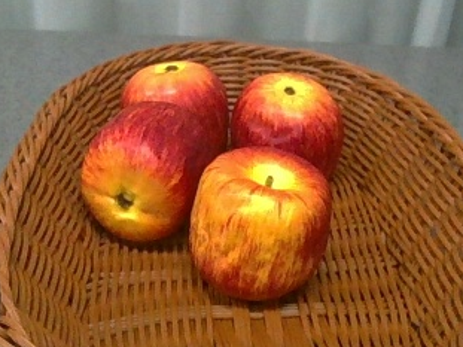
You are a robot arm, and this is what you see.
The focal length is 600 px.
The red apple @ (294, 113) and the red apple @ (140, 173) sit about 101 millimeters from each other.
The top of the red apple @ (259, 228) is 74 millimeters above the work surface.
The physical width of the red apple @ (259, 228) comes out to 63 millimeters.
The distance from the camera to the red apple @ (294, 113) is 341 millimeters.
